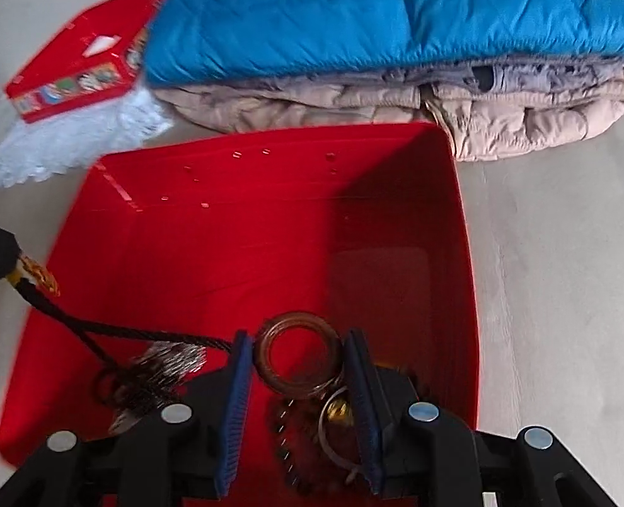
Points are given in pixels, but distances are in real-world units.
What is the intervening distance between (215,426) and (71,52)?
67.9 centimetres

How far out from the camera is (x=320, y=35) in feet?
0.868

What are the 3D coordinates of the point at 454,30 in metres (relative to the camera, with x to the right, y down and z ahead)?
(0.105, -0.160, 0.234)

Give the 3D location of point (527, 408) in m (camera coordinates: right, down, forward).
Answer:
(0.120, 0.087, 0.179)

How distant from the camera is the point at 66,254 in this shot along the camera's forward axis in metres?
0.227

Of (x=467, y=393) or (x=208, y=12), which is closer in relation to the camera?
(x=467, y=393)

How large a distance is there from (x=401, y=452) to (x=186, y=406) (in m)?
0.048

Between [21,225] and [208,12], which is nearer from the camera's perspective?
[208,12]

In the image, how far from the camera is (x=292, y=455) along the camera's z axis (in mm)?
192

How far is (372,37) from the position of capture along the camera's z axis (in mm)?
257

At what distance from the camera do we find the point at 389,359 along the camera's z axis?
211mm

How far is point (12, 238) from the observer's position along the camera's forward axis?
121mm

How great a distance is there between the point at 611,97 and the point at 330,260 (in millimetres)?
285

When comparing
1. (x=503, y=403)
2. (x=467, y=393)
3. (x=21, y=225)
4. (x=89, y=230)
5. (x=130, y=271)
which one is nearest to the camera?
(x=467, y=393)

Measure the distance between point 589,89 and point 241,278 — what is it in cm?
32.3

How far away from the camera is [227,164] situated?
0.257 metres

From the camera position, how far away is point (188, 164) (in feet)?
0.847

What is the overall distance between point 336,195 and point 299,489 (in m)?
0.193

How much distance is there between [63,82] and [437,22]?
418mm

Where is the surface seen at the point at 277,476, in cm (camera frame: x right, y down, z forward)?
(-1.8, 12.3, 18.9)

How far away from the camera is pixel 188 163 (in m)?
0.258

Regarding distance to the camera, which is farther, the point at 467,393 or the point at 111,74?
the point at 111,74

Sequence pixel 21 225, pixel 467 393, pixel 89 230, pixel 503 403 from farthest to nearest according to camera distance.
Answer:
pixel 21 225 > pixel 89 230 > pixel 503 403 > pixel 467 393
